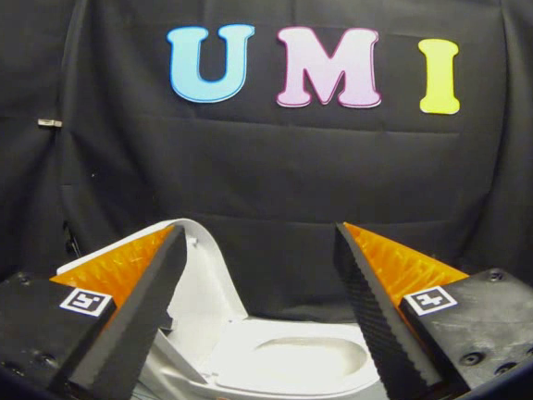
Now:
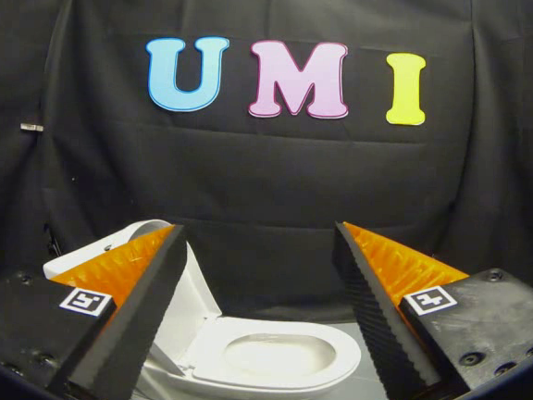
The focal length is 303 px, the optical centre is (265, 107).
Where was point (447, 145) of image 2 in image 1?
[481, 135]
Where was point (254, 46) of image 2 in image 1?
[281, 33]
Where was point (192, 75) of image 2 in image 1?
[217, 64]
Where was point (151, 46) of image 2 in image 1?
[172, 36]
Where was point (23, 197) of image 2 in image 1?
[40, 195]
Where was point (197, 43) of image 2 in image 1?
[221, 31]
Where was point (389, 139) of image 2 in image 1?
[422, 129]
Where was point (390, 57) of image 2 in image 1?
[421, 43]
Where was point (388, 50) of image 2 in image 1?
[419, 36]
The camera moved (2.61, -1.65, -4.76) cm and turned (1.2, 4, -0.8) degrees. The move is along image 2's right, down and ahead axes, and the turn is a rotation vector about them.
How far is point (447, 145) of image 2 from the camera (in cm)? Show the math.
In image 1: (481, 135)
Lens distortion: too large to triangulate
Estimated depth: about 91.3 cm
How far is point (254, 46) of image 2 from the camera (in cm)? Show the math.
In image 1: (281, 33)
Lens distortion: too large to triangulate
Estimated depth: about 102.2 cm
